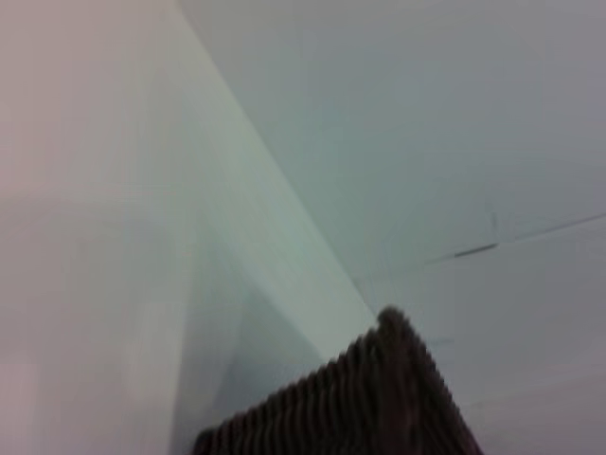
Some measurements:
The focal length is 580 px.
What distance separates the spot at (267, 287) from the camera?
Roughly 39.2 cm.
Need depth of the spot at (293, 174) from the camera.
Roughly 49.7 cm.
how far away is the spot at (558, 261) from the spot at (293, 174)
Roughly 27.2 cm.
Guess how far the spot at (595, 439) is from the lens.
Roughly 78.7 cm.
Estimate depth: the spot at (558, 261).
Roughly 55.7 cm.
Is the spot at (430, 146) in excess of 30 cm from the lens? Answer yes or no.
Yes.
